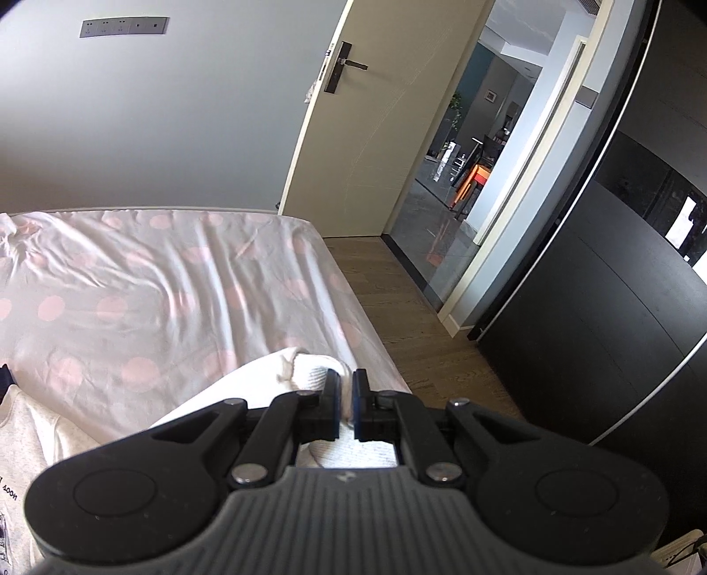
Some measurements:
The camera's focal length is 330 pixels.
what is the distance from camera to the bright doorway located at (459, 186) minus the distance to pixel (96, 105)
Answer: The bright doorway located at (459, 186) is farther by 218.6 cm.
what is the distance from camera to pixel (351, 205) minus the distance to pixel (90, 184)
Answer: Pixel (351, 205) is farther by 66.0 cm.
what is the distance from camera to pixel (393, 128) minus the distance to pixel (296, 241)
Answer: Pixel (393, 128) is farther by 64.9 cm.
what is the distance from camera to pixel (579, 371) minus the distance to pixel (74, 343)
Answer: Pixel (579, 371) is farther by 61.9 cm.
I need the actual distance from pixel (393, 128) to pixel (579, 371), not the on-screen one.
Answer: 147.2 cm
